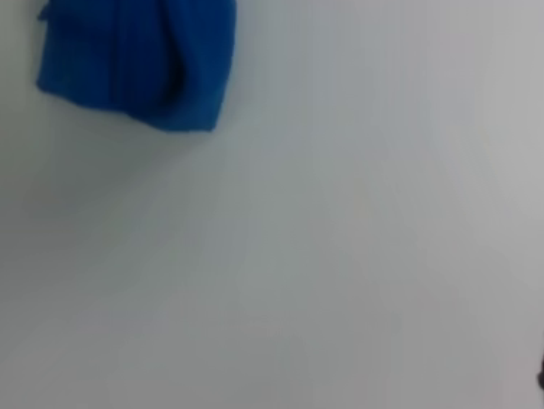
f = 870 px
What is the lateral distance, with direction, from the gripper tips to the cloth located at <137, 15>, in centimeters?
left 1.3
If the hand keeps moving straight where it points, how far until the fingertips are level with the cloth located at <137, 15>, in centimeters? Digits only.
18.1
